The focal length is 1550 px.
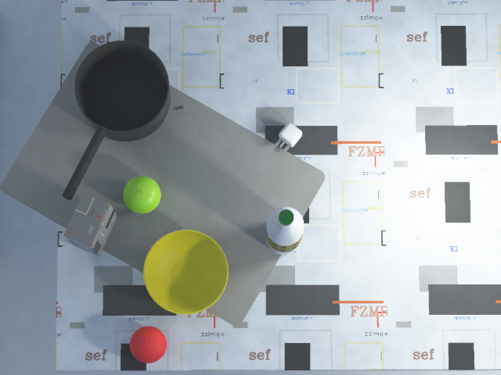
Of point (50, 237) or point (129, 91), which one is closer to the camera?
point (129, 91)

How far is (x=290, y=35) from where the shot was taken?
3407mm

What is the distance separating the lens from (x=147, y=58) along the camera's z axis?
11.040 ft

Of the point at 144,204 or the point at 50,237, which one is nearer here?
the point at 144,204

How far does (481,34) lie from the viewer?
3405 millimetres

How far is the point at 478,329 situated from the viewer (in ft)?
10.83

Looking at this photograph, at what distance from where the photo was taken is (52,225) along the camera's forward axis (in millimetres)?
4159

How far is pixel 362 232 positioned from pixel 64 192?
25.39 inches

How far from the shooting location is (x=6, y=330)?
161.94 inches

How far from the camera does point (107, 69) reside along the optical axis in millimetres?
3391

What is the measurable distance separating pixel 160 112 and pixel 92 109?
189mm

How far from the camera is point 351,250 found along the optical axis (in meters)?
3.33

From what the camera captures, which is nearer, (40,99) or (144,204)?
(144,204)

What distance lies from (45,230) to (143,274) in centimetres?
95.8

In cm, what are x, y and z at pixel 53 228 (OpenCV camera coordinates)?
(-52.8, 11.0, 415.7)

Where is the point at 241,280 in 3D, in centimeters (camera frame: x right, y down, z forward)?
(-1.9, 20.0, 331.8)

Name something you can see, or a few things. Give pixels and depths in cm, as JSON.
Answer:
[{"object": "charger", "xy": [289, 136], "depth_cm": 332.6}, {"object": "pot", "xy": [119, 97], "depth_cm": 338.1}]

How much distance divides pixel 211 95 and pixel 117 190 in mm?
291
